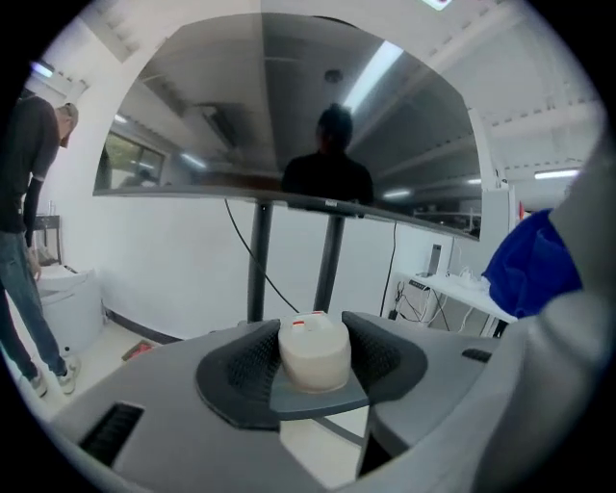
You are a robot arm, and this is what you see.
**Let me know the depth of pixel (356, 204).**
25.7 cm.

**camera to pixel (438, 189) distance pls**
28.9 cm.

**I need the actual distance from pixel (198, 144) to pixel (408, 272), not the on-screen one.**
116.0 cm.

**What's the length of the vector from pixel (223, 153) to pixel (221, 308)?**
78.8 cm.

